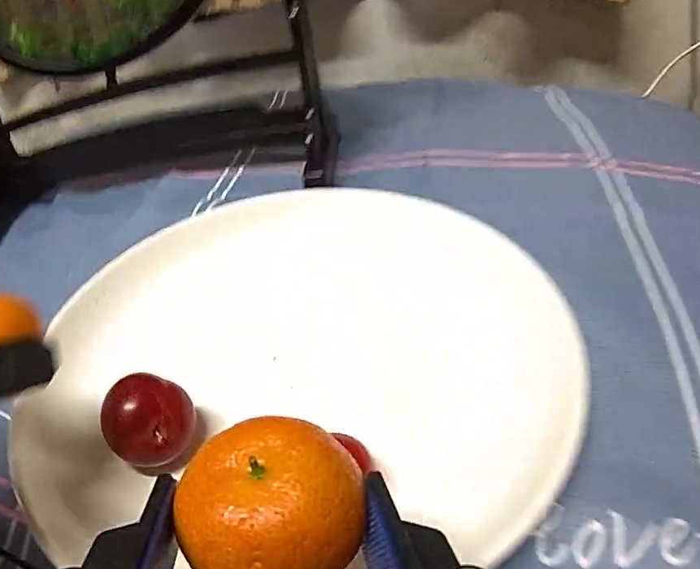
(1) How far is the plum at (145, 418) beyond the stemmed orange at (270, 508) as seen from the camera?
A) 2.2 in B) 3.3 in
Solution: B) 3.3 in
(2) Between the white plate at (484, 315) and point (366, 167), what's closest to the camera?
A) point (366, 167) B) the white plate at (484, 315)
Solution: B) the white plate at (484, 315)
(3) So how far away from us is point (55, 206) in this picture?
A) 7.2 in B) 11.1 in C) 26.0 in D) 17.0 in
Solution: D) 17.0 in
(4) Could you estimate how far point (24, 335) is from the camera?
A) 10.4 in B) 1.7 in C) 3.1 in D) 5.7 in
Solution: D) 5.7 in
(5) I want to know how far point (545, 141) is from the camera.
A) 15.0 in B) 8.5 in
Solution: A) 15.0 in
(6) Camera-to-point (111, 276) range?
A) 15.7 in B) 10.4 in C) 6.9 in D) 23.5 in
Solution: B) 10.4 in
(7) Can you measure the white plate at (484, 315) to the plum at (145, 418)?
A) 6.2 in B) 27.0 in C) 13.0 in
Solution: A) 6.2 in
